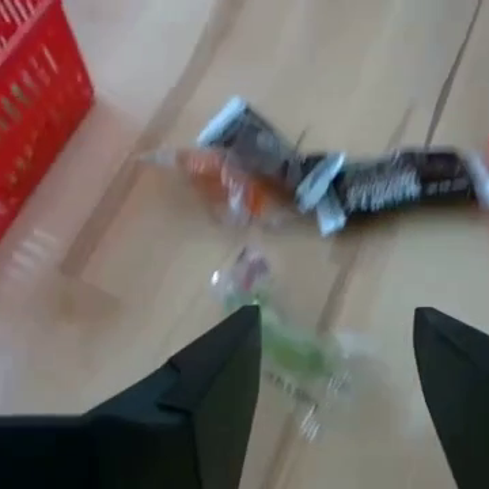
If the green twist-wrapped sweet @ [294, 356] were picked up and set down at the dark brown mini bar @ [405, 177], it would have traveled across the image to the right.
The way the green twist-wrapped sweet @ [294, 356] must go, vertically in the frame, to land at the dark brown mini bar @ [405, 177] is up.
